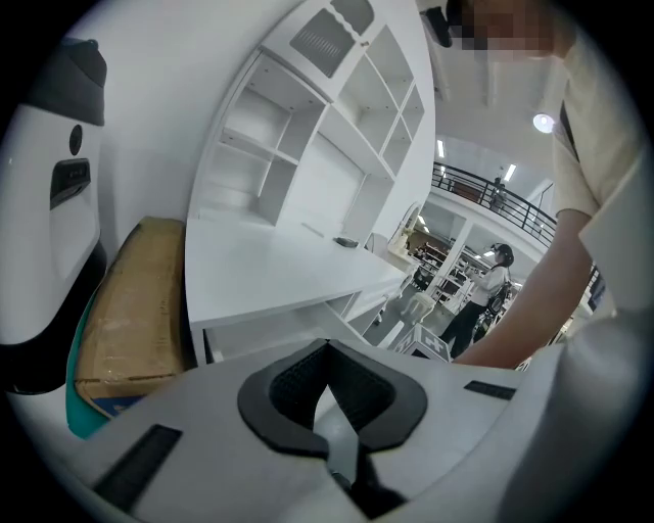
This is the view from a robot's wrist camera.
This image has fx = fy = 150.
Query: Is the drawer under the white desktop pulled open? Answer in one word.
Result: Yes
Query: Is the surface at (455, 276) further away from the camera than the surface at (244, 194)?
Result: yes
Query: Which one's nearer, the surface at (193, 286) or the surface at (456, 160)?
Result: Measured from the camera, the closer of the surface at (193, 286) and the surface at (456, 160) is the surface at (193, 286).
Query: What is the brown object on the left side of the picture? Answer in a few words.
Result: A cardboard box
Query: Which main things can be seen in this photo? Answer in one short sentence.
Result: There is a white desk with shelves and an open drawer, a cardboard box, a black gripper, people and a balcony railing.
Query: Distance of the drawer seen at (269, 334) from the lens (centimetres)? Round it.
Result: Looking through the camera, the drawer seen at (269, 334) is about 38 cm away.
